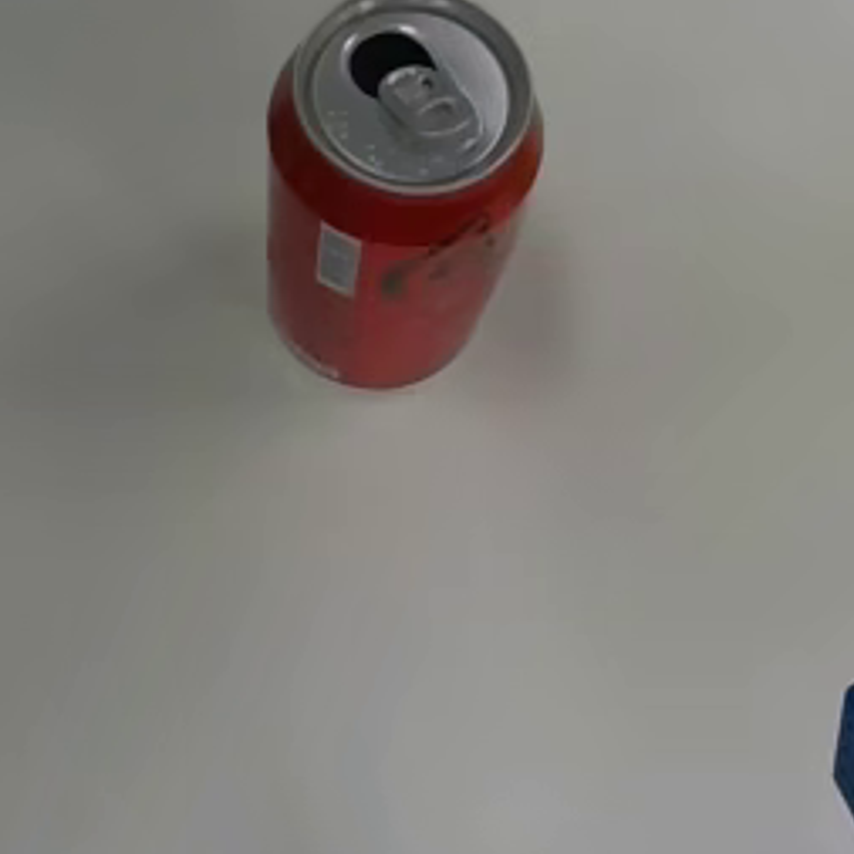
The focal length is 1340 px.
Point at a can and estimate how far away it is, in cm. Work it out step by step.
Position in the image: (403, 190)
Opposite edges: (268, 189), (531, 189)
Span in pixels = 531 - 268 = 263 px
Actual span: about 6.2 cm
Depth = focal length * actual span / span in pixels = 1340 * 6.2 / 263 = 31.6 cm
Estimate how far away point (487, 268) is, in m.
0.34
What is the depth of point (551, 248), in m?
0.43
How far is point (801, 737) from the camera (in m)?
0.39
